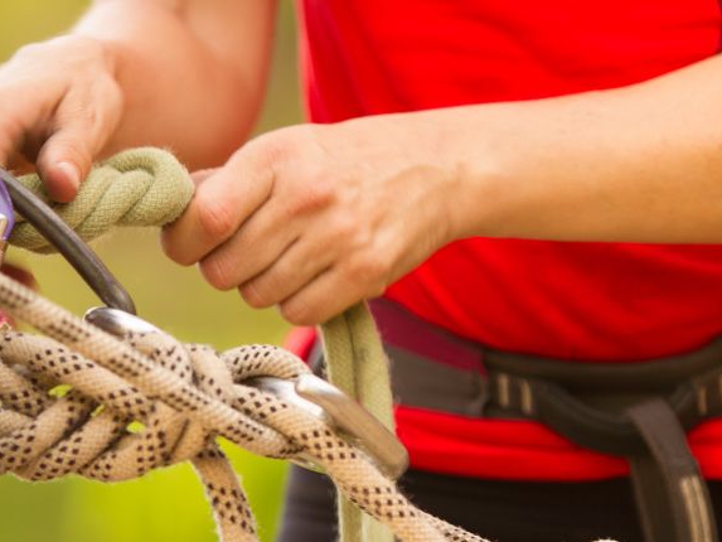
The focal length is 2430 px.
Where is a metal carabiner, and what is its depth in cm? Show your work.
Position in the image: (303, 398)
Opposite edges: (91, 310), (408, 453)
Size in the image = √((408 − 91)² + (453 − 310)²) = 348 px
Physical size ≈ 13.1 cm
Depth = focal length × physical size ÷ size in the image = 2430 × 13.1 ÷ 348 = 91.5 cm
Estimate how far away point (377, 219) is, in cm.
102.9
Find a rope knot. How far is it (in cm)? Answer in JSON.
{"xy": [106, 199], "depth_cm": 98.7}
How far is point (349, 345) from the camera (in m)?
1.028
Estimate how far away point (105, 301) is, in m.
0.935
